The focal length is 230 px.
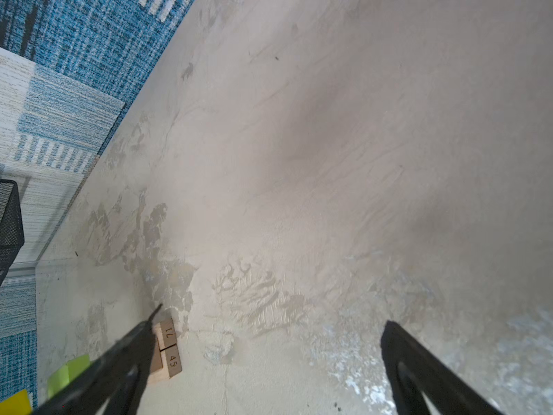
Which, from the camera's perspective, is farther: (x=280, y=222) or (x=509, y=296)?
(x=280, y=222)

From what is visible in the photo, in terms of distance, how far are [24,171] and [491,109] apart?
649 millimetres

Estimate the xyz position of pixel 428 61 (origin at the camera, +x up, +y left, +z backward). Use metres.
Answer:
(0.080, -0.088, -0.138)

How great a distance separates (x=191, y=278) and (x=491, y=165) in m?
0.249

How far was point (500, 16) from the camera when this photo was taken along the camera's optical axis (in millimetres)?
122

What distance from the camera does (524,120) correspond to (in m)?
0.115

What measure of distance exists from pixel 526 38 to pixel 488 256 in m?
0.100

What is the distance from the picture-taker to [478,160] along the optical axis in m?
0.123

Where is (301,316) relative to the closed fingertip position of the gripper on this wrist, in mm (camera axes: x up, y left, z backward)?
(-25, -22, -77)

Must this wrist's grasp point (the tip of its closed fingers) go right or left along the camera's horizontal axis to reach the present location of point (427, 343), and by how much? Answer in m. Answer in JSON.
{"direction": "right", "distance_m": 0.086}

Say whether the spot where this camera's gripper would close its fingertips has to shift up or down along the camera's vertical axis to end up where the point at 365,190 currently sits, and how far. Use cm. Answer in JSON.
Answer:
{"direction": "up", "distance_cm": 5.9}

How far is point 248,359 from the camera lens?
0.195 m

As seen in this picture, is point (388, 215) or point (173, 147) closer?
point (388, 215)

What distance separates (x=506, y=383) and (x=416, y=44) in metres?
0.172

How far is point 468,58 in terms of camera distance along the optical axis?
128mm

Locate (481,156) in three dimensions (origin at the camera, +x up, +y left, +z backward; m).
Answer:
(0.024, -0.104, -0.123)

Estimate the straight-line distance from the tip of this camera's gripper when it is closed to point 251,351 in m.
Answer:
0.118

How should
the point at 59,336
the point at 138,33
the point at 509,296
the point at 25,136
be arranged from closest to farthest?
the point at 509,296
the point at 138,33
the point at 25,136
the point at 59,336

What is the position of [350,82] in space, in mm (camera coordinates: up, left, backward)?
(81, -51, -162)

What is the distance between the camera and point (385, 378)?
140 mm

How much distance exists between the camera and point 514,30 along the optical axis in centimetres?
11.9

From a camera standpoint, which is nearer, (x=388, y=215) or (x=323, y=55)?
(x=388, y=215)

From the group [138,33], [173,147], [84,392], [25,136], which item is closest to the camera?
[84,392]

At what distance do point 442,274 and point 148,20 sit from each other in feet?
1.368

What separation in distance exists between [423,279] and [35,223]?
76.3 cm

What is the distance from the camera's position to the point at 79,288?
1.378ft

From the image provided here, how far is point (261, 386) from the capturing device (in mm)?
187
